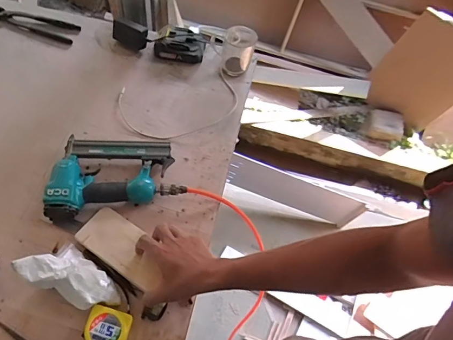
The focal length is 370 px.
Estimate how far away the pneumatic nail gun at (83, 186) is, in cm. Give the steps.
Edge pixels: (42, 195), (174, 160)
Physical size ≈ 26.1 cm
Size in pixels = √((174 − 42)² + (195 − 160)²) = 137 px
Depth = focal length × physical size ÷ size in pixels = 370 × 26.1 ÷ 137 = 70.5 cm
